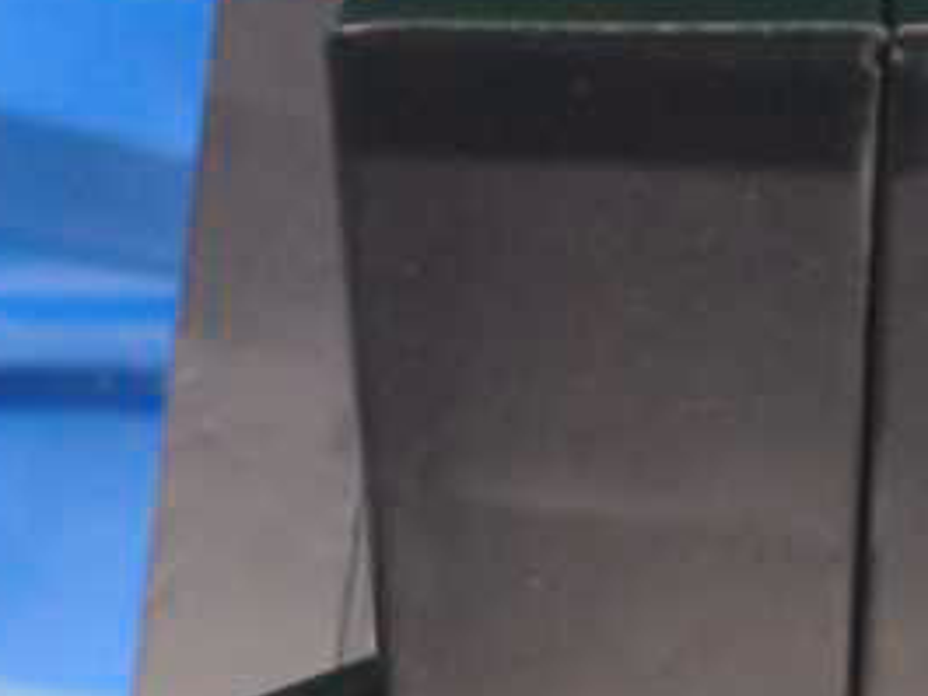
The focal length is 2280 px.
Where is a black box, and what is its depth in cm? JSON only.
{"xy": [607, 40], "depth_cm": 11.5}
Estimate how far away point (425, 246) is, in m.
0.120
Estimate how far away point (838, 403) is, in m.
0.130
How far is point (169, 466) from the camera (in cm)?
33.2
